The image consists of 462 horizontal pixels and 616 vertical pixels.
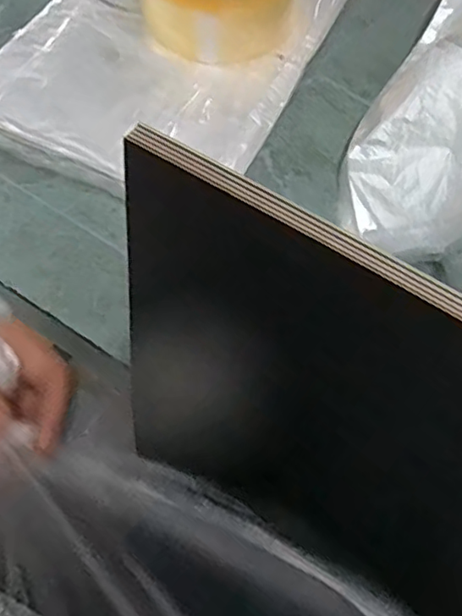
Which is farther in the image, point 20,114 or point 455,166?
point 20,114

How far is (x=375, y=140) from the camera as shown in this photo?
0.410 metres

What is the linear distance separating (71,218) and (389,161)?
0.235 m

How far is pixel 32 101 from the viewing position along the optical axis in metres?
0.462

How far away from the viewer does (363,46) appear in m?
0.499

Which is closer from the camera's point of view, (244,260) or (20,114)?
(244,260)

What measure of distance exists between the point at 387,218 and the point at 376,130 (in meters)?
0.066

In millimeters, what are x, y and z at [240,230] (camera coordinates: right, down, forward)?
(7, -51, 379)

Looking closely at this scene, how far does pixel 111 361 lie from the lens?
39.0cm

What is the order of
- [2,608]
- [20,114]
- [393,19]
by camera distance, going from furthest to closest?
[393,19], [20,114], [2,608]

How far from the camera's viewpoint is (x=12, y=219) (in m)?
0.440

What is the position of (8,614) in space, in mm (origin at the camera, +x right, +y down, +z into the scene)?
(-53, 74, 153)

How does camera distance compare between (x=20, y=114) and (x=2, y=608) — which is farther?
(x=20, y=114)

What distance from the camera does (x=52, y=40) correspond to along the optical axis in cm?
48.9

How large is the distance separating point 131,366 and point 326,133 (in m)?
0.240

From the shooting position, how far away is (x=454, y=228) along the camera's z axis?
0.372m

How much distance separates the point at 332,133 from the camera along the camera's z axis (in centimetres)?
46.2

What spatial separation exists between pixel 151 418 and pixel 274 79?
28.4 centimetres

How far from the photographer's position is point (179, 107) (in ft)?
1.468

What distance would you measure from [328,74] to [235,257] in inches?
8.44

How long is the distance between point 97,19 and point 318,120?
214mm

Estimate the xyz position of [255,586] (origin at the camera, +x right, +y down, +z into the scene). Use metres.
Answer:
(0.010, 0.108, 0.234)

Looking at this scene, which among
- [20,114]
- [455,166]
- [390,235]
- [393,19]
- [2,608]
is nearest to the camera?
[2,608]
